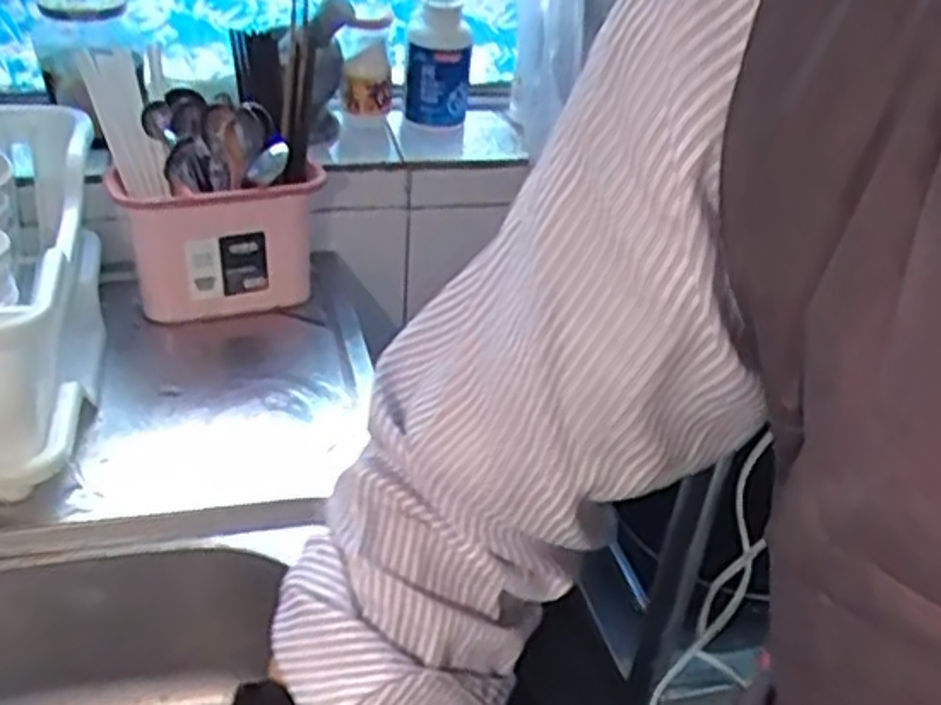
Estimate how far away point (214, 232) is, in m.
0.910
